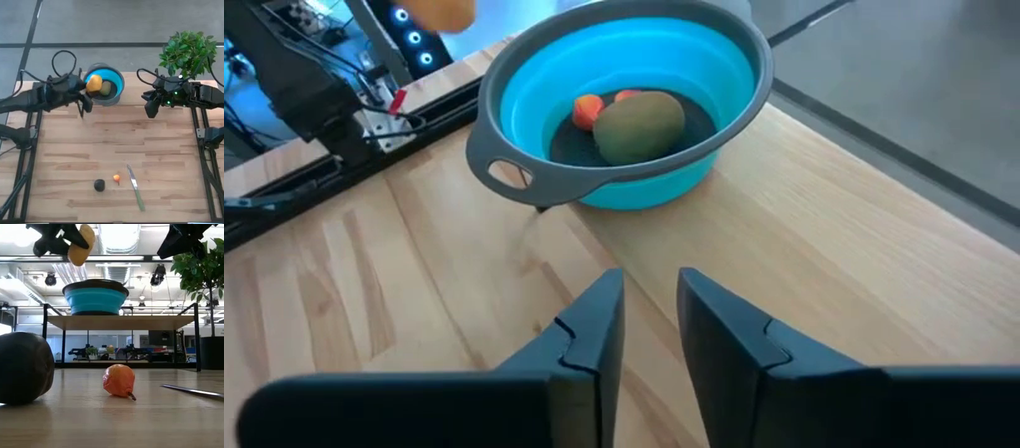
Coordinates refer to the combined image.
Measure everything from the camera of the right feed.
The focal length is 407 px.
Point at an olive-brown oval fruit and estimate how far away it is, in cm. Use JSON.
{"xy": [641, 125], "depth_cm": 28.8}
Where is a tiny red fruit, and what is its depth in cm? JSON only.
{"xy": [586, 111], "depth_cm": 33.7}
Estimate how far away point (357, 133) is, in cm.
55.7
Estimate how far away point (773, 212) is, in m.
0.289
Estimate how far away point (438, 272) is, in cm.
47.9
